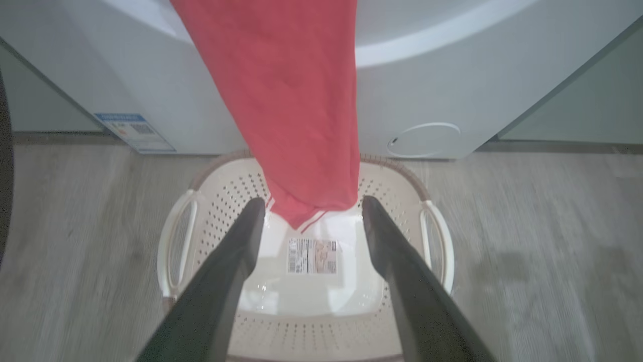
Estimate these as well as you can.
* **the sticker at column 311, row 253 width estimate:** 6.0 cm
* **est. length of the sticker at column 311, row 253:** 8.6 cm
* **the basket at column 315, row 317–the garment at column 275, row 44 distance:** 37.8 cm
